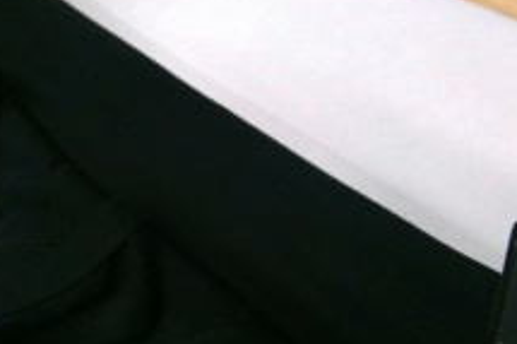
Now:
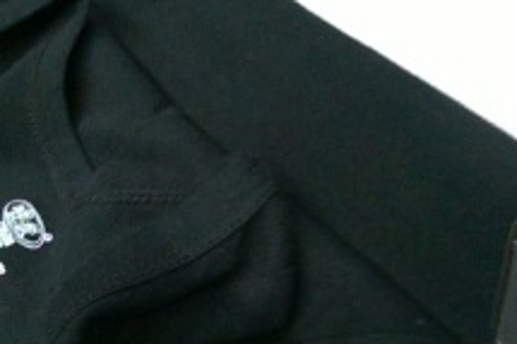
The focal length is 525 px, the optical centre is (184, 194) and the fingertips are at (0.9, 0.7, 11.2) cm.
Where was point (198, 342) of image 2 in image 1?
out of view
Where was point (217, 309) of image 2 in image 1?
[95, 322]
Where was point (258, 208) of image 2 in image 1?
[121, 242]
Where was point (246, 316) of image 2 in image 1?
[118, 326]
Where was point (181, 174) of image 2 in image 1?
[66, 219]
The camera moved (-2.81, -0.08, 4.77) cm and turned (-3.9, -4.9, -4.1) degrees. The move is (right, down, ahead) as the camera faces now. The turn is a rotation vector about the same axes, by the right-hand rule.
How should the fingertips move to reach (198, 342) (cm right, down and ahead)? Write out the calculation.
Match in image 1: out of view, so can't triangulate
Estimated depth ≈ 15.3 cm
Right of the camera = (x − centre x) × depth / focal length = (198 − 184) × 15.3 / 525 = 0.4 cm
Down from the camera = (y − centre y) × depth / focal length = (342 − 194) × 15.3 / 525 = 4.3 cm
Offset = (right, down, depth) − fingertips = (0.4, 4.3, 15.3) − (0.9, 0.7, 11.2) = (-0.5, 3.6, 4.1) cm
Between the fingers? no
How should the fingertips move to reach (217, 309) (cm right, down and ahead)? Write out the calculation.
Match in image 1: (95, 322)
Lens distortion: small
Without the rotation = (95, 322) rotated by (3.9, 4.9, 4.1) degrees = (134, 279)
Disparity in x = 134 − 217 = -83 px
Pixels from centre = 134 − 184 = -50 px
Depth = (focal length × move right − pixels from centre × move ahead) / disparity = (525 × (-2.81) − (-50) × 4.77) / (-83) = (-1475.25 − (-238.5)) / (-83) = -1236.75 / (-83) = 14.9 cm
Right of the camera = (x − centre x) × depth / focal length = (217 − 184) × 14.9 / 525 = 0.9 cm
Down from the camera = (y − centre y) × depth / focal length = (309 − 194) × 14.9 / 525 = 3.3 cm
Offset = (right, down, depth) − fingertips = (0.9, 3.3, 14.9) − (0.9, 0.7, 11.2) = (0.0, 2.6, 3.7) cm
Between the fingers? no
